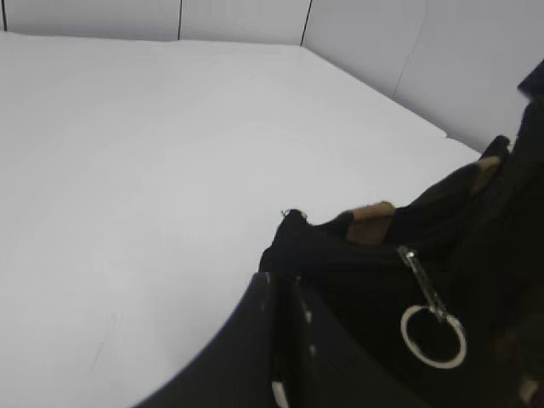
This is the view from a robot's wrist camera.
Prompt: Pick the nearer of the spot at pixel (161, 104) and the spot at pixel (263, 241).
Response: The nearer one is the spot at pixel (263, 241).

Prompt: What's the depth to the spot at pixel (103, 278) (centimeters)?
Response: 33.9 cm, roughly.

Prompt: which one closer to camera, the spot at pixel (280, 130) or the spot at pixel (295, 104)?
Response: The spot at pixel (280, 130) is nearer.

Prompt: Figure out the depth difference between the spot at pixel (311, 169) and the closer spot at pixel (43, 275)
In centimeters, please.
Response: Approximately 21.8 cm.

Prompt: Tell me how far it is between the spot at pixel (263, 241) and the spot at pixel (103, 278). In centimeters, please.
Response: Close to 14.7 cm.

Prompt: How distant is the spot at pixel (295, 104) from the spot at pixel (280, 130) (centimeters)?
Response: Straight line: 11.9 cm.

